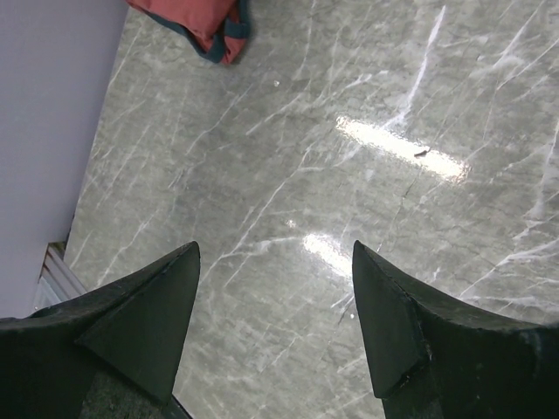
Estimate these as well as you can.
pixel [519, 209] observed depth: 26 centimetres
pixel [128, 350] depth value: 8 centimetres
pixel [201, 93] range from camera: 44 centimetres
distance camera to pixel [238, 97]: 41 centimetres
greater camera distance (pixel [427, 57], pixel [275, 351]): pixel [275, 351]
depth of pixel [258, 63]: 39 centimetres
